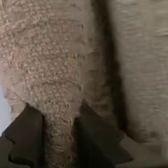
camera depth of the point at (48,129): 9.9 cm
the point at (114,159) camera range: 6.6 cm
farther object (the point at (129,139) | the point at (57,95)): the point at (57,95)
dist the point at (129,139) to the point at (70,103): 3.3 cm
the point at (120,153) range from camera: 6.9 cm
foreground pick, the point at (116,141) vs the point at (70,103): the point at (116,141)
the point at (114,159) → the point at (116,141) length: 1.0 cm
